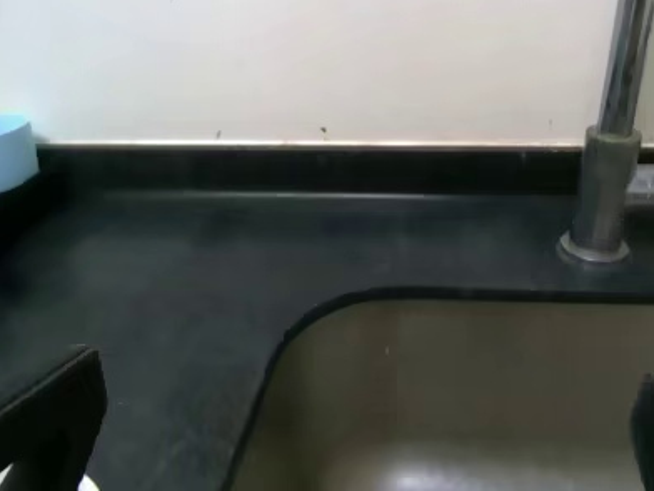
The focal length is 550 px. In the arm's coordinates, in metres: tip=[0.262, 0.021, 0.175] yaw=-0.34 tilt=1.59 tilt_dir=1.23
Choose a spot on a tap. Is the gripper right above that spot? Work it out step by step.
Tap: pixel (621, 89)
Where the gripper would land: below the picture
Offset right in the picture ~ 0.161 m
Offset up in the picture ~ 0.282 m
Picture right, in the arm's axes = (cos(yaw), sin(yaw)) = (cos(-0.34), sin(-0.34)) = (0.943, -0.333)
Picture up, in the arm's axes = (-sin(yaw), cos(yaw)) = (0.333, 0.943)
Move = offset right * picture right + offset up * picture up = 0.161 * (0.943, -0.333) + 0.282 * (0.333, 0.943) = (0.246, 0.212) m
New position = tip + move = (0.262, 0.021) + (0.246, 0.212) = (0.508, 0.233) m
Distance to move = sqrt(0.246**2 + 0.212**2) = 0.325 m
Lined up (within 0.02 m)? 0.325 >= 0.02, so no
